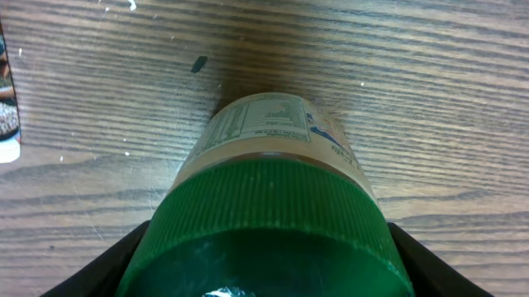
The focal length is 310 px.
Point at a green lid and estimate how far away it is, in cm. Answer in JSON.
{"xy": [267, 228], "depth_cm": 5.9}
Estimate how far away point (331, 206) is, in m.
0.07
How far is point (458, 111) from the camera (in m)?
0.13
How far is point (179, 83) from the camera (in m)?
0.13
